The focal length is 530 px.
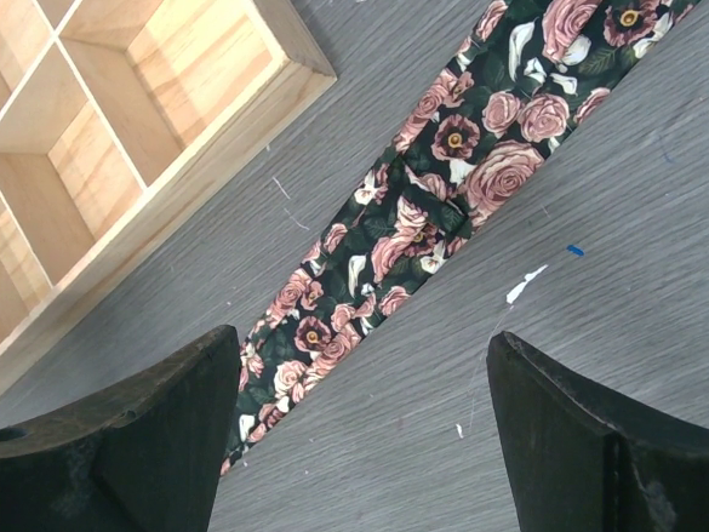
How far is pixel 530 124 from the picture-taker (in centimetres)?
23.8

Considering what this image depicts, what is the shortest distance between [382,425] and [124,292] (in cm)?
21.3

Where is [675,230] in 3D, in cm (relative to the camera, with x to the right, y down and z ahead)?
(14.0, -1.5, 22.2)

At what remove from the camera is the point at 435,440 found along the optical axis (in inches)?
11.40

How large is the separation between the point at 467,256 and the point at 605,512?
198 mm

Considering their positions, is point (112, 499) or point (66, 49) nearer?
point (112, 499)

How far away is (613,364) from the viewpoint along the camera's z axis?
9.50 inches

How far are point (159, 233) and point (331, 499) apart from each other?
20.2cm

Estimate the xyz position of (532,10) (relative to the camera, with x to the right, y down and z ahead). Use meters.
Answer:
(0.079, -0.114, 0.232)

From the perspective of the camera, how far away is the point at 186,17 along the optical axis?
31.7 centimetres

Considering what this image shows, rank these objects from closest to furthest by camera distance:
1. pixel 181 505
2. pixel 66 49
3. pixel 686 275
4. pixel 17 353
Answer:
pixel 181 505 → pixel 686 275 → pixel 66 49 → pixel 17 353

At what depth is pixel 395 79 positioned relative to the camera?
0.269 metres

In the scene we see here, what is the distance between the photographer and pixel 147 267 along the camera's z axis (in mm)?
370

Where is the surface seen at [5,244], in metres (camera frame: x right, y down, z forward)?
(-0.283, -0.018, 0.433)

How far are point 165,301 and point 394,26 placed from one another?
0.764 feet

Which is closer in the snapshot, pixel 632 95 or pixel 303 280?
pixel 632 95

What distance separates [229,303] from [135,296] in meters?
0.086

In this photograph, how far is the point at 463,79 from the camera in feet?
0.820

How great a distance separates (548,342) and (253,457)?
21.2 cm

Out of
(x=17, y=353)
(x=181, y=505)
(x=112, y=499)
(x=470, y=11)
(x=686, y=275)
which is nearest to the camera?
(x=112, y=499)

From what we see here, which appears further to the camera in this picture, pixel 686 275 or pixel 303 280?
pixel 303 280

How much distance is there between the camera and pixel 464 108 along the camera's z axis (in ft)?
0.823

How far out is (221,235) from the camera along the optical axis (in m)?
0.336
